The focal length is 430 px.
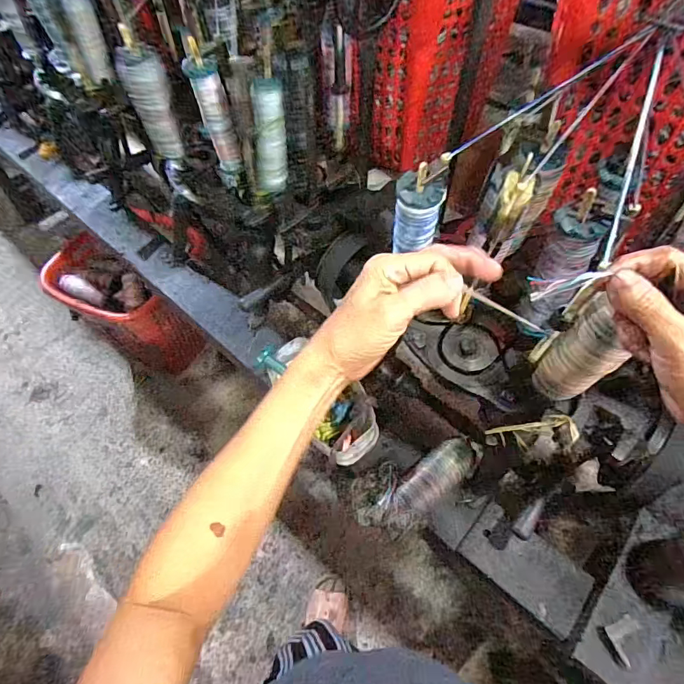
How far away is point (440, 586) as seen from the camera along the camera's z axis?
42.17 inches

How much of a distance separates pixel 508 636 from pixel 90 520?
1107mm

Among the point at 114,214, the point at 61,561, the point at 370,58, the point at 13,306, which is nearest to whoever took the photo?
the point at 370,58

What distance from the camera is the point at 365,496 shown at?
1.968 feet

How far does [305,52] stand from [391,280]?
19.66 inches

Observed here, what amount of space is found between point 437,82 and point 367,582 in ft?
3.71

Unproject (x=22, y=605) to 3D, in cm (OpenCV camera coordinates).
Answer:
(-79.6, 65.7, 107.7)

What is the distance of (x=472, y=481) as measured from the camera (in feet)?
2.02

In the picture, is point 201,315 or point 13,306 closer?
point 201,315

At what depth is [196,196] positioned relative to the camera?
0.69 metres

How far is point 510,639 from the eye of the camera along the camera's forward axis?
3.297 ft

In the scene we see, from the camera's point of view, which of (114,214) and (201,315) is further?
(114,214)

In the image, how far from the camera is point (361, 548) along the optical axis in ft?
3.73

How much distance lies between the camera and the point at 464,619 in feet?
3.39

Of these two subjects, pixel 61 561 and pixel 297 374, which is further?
pixel 61 561

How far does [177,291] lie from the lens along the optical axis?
80.3cm

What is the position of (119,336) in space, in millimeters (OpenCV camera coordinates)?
(-617, -15, 1197)

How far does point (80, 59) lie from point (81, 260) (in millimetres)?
579

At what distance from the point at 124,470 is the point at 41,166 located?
2.677 ft

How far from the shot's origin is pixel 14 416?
1334 mm

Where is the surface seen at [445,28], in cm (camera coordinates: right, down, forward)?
(16.8, -51.0, 70.3)

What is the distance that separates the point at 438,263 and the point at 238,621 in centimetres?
111.6

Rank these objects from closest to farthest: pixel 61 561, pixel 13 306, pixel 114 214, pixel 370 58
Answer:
pixel 370 58
pixel 114 214
pixel 61 561
pixel 13 306
